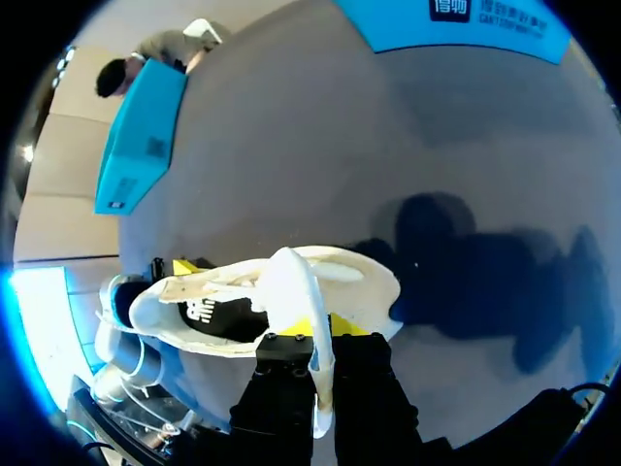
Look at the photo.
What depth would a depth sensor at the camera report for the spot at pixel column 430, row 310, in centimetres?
15.7
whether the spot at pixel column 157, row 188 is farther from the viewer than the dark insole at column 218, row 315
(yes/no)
yes
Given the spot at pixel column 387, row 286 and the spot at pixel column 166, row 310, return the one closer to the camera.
spot at pixel column 387, row 286
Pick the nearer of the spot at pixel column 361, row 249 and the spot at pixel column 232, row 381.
spot at pixel column 361, row 249
